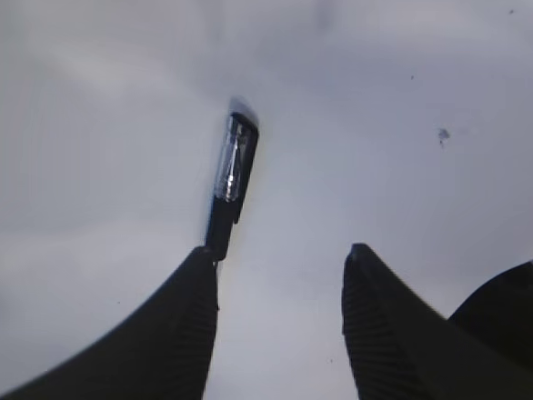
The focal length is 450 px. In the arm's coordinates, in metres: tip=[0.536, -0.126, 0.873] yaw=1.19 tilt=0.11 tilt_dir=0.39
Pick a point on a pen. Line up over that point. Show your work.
Pen: pixel (238, 149)
Where the gripper would land: (261, 141)
Error right in the picture ≈ -0.010 m
Error up in the picture ≈ -0.002 m
Picture right, in the arm's axes = (cos(yaw), sin(yaw)) = (cos(1.19), sin(1.19)) = (0.372, 0.928)
Picture up, in the arm's axes = (-sin(yaw), cos(yaw)) = (-0.928, 0.372)
Move = error right · picture right + error up · picture up = -0.010 · (0.372, 0.928) + (-0.002) · (-0.928, 0.372) = (-0.002, -0.010) m
Goal = tip + move = (0.536, -0.126) + (-0.002, -0.010) = (0.534, -0.136) m
Length of the move = √((-0.002)² + (-0.010)²) = 0.010 m
Already lined up (within 0.02 m)? 0.010 < 0.02, so yes
